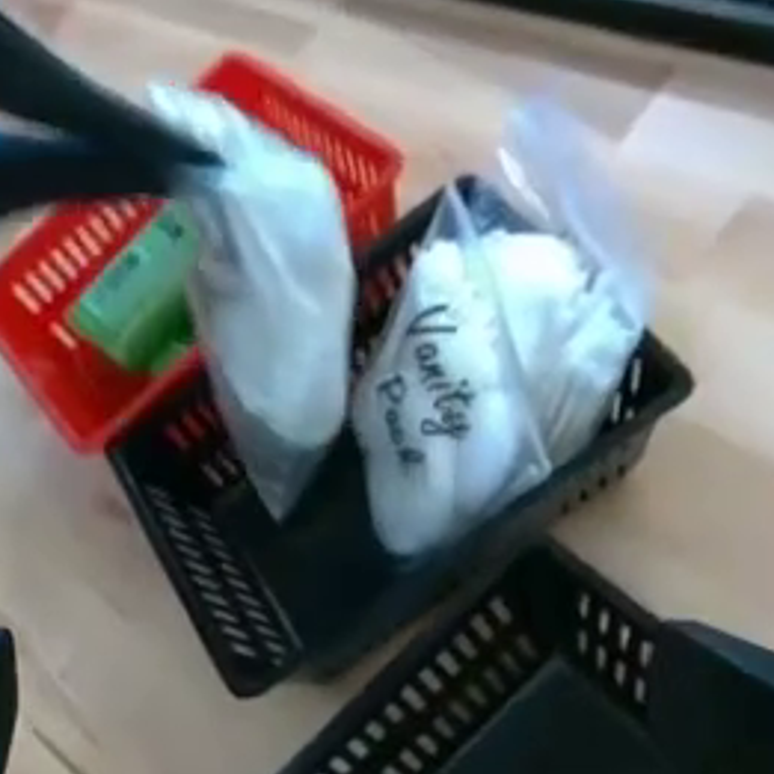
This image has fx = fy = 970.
To land on the white pouch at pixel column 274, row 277, should the black slotted basket at pixel column 301, row 594 move up or down on screen? up
Hey, can you tell me if the white pouch is wider than 0.1 meters? Yes or no? no
